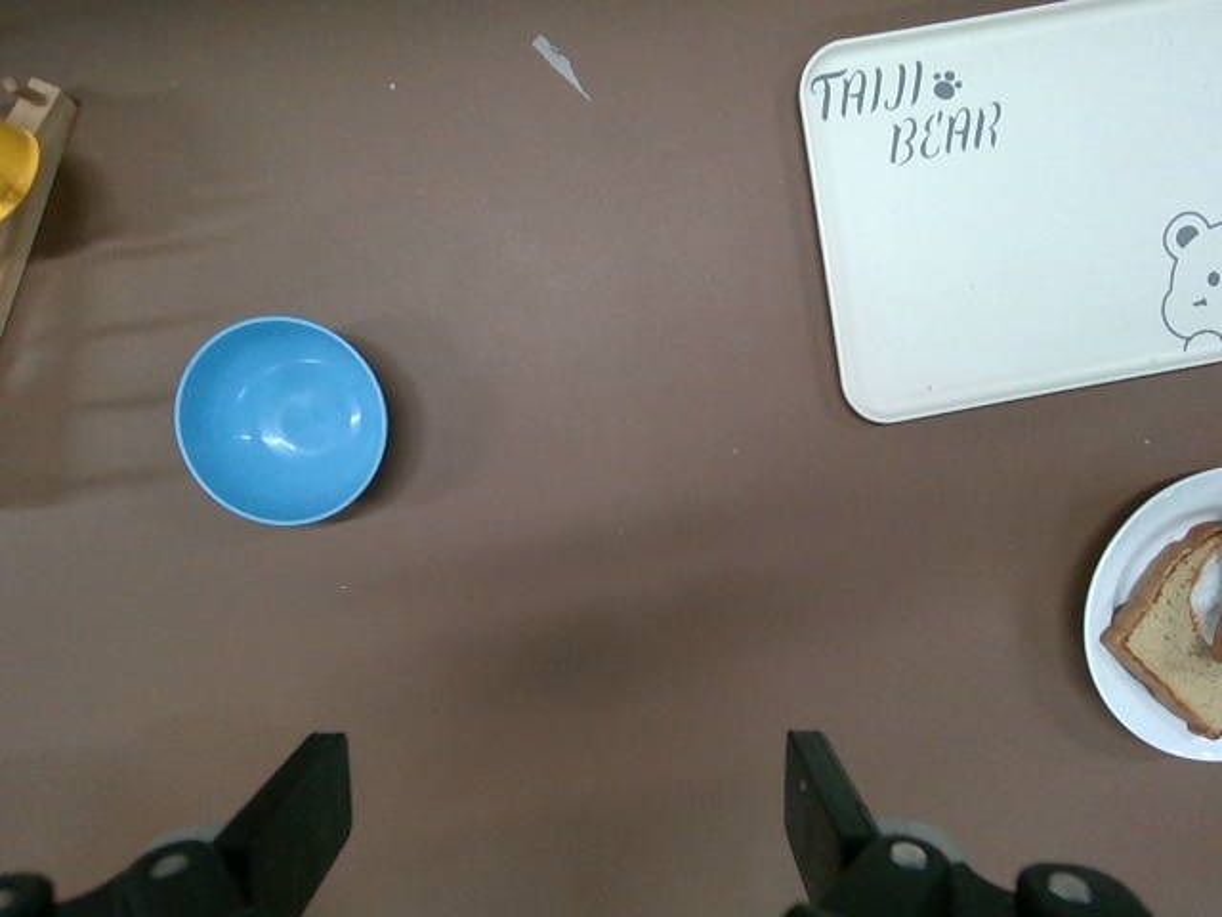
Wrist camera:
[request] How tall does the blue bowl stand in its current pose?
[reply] 4.6 centimeters
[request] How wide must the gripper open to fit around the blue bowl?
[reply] 13.0 centimeters
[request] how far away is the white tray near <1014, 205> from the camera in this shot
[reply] 52.1 centimeters
